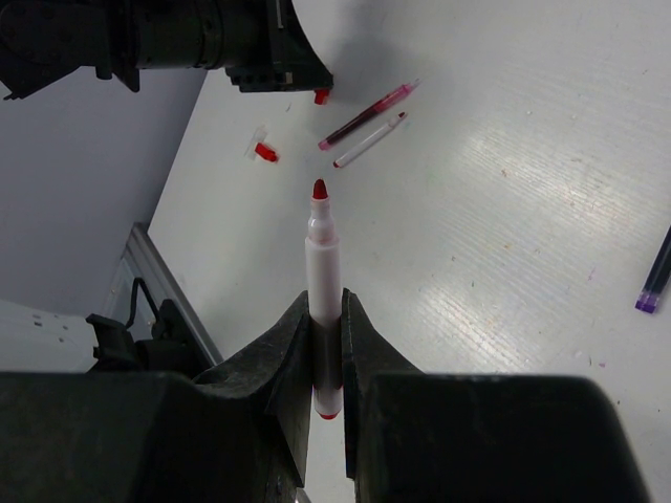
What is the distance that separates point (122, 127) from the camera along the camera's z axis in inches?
24.91

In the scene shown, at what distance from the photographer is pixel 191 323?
0.57m

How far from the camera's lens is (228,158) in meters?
0.56

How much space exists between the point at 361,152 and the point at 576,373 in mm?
260

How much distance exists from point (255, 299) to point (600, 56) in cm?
40.2

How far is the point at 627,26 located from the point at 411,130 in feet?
0.54

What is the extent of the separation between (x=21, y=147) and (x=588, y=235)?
0.69 metres

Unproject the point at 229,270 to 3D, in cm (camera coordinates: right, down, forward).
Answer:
(-14.9, 2.8, 53.7)

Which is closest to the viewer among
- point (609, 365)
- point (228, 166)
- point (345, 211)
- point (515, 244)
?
point (609, 365)

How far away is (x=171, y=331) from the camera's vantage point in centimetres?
59.5

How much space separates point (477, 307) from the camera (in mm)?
313

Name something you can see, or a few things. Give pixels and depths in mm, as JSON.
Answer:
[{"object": "tubular red-tipped pen", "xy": [322, 246], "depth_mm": 103}]

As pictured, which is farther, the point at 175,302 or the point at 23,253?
the point at 23,253

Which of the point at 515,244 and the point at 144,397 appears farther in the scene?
the point at 515,244

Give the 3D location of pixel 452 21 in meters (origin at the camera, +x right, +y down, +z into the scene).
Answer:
(0.094, -0.196, 0.351)

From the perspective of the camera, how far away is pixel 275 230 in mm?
480

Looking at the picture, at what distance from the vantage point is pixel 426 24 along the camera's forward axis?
368 mm

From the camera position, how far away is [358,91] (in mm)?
415
